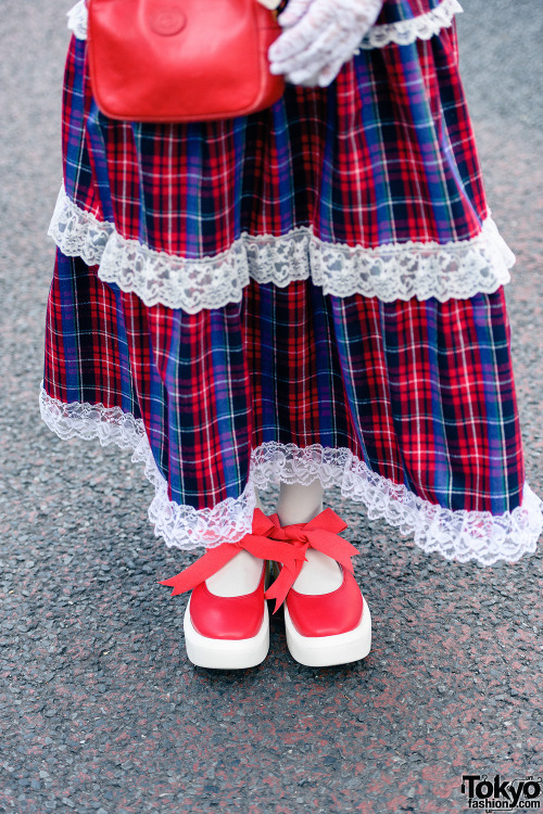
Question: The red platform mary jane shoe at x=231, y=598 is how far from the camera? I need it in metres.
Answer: Roughly 1.64 metres from the viewpoint.

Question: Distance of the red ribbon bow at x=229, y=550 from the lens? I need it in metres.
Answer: Estimated at 1.63 metres.

